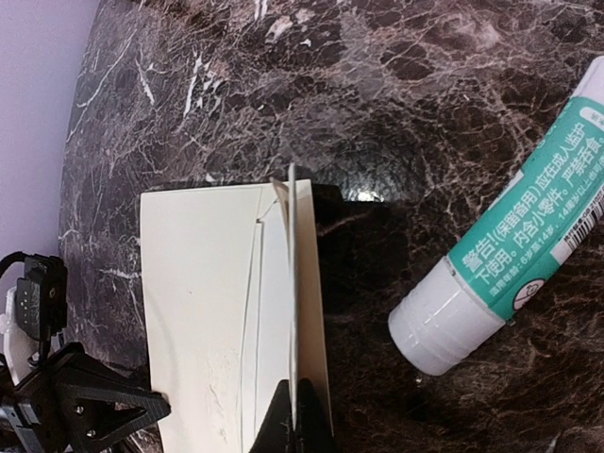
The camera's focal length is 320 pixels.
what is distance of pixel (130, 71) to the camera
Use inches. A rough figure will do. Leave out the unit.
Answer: 10
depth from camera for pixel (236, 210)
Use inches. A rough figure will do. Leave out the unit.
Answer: 6
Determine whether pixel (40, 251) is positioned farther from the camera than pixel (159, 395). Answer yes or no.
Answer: yes
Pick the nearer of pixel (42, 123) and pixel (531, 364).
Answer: pixel (531, 364)
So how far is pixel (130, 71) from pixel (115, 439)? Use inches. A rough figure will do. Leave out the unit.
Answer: 12
